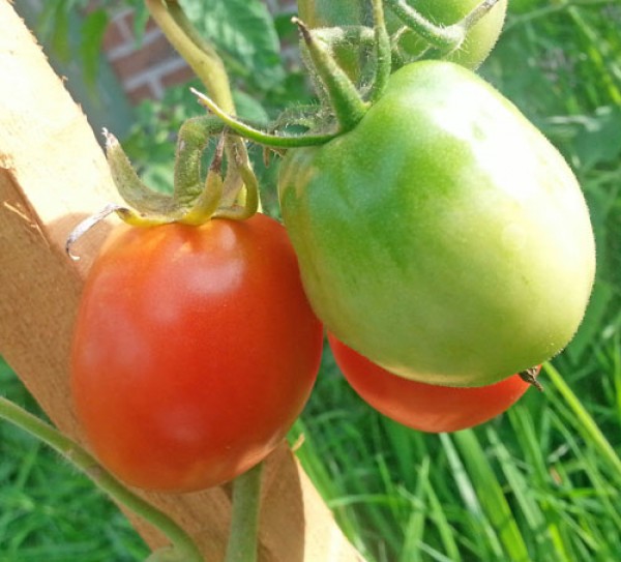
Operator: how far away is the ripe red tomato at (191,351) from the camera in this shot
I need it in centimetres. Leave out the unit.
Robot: 31.6
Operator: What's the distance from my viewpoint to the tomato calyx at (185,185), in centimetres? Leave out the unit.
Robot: 32.1
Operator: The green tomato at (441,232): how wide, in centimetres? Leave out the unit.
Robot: 5.8
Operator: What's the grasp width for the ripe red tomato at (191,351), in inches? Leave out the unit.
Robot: 2.1
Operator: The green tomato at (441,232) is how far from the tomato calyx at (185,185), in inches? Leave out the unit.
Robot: 2.7
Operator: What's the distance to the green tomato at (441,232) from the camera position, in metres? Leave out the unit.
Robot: 0.277
